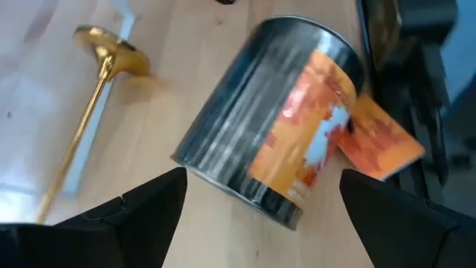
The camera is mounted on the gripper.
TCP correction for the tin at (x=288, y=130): 11 mm to the right / 21 mm up
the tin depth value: 108 mm
